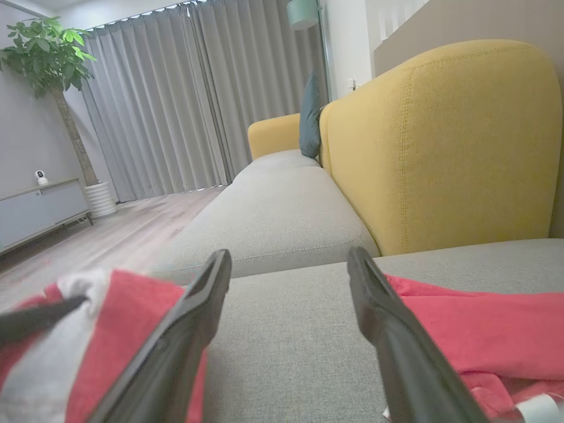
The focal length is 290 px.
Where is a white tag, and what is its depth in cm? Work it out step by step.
Pixel: (540, 404)
Edge pixels: (516, 408), (557, 408)
Apparent span = 557 - 516 = 41 px
True span: about 2.5 cm
Distance = focal length * true span / apparent span = 290 * 2.5 / 41 = 17.7 cm
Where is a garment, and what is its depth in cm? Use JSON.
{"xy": [529, 345], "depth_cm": 19.9}
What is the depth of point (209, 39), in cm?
327.2
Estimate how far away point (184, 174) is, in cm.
380.5
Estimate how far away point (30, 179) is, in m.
2.653
